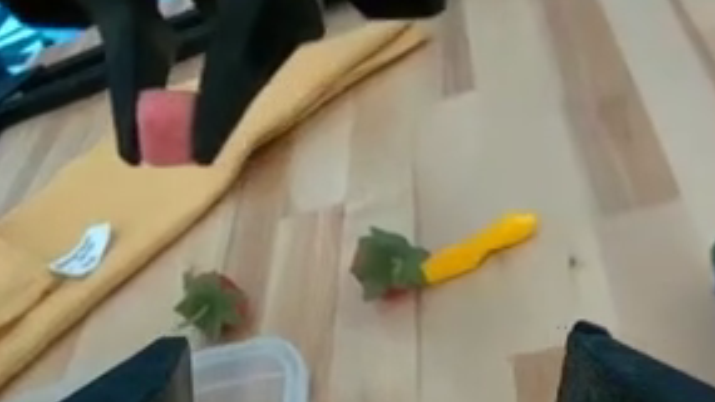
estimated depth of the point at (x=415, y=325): 0.399 m
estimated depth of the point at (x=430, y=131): 0.522 m
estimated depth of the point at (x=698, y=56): 0.478 m
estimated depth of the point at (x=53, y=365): 0.482 m
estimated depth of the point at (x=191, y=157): 0.286 m
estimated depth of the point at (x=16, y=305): 0.524 m
